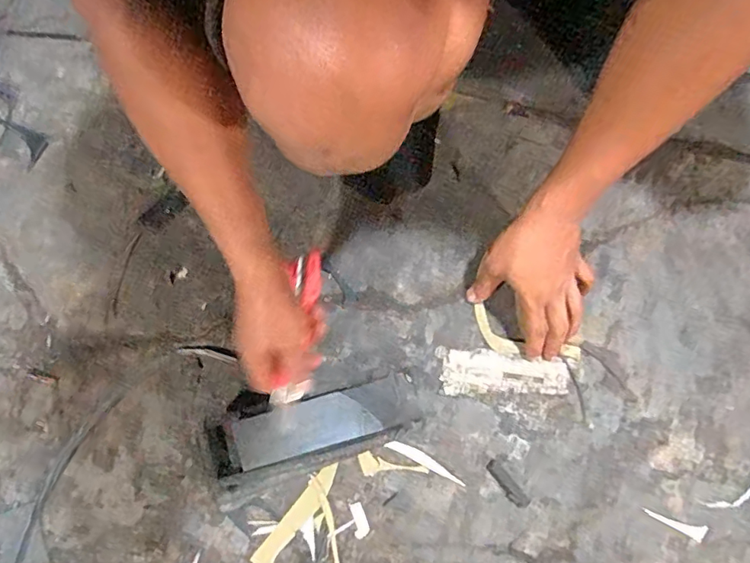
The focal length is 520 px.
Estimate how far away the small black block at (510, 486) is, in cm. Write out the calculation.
Edges: (488, 461), (525, 507)
True span ≈ 6.6 cm
Span in pixels = √((525 - 488)² + (507 - 461)²) = 59 px
Depth = focal length × true span / span in pixels = 520 × 6.6 / 59 = 58.2 cm
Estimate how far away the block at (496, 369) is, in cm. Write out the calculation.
Edges: (439, 374), (570, 375)
True span ≈ 14.9 cm
Span in pixels = √((570 - 439)² + (375 - 374)²) = 131 px
Depth = focal length × true span / span in pixels = 520 × 14.9 / 131 = 59.1 cm
